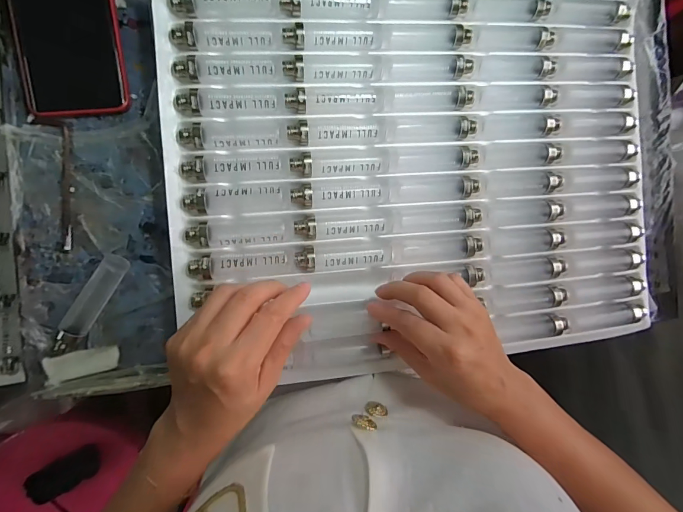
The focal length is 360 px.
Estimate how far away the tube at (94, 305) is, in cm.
30.3
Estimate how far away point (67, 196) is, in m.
0.303
